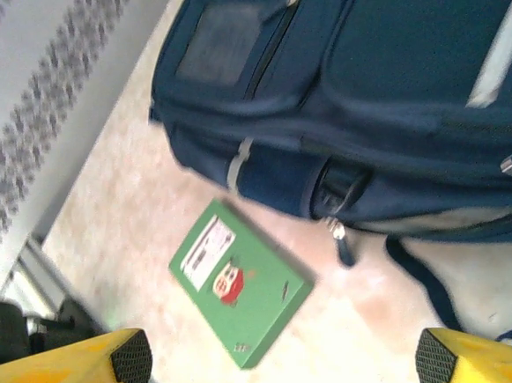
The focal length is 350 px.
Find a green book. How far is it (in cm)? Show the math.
Position in the image: (243, 288)
Opposite edges: (204, 316), (268, 245)
Size in pixels = √((268 - 204)² + (316 - 245)²) = 96 px
Real size ≈ 9.0 cm
Depth = focal length · real size / size in pixels = 350 · 9.0 / 96 = 32.8 cm
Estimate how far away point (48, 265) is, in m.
0.542
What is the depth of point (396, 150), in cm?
21.1
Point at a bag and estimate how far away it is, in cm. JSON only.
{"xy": [398, 119], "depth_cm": 20.1}
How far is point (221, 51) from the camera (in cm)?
31.4
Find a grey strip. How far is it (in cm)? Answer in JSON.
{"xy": [38, 118], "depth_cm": 56.6}
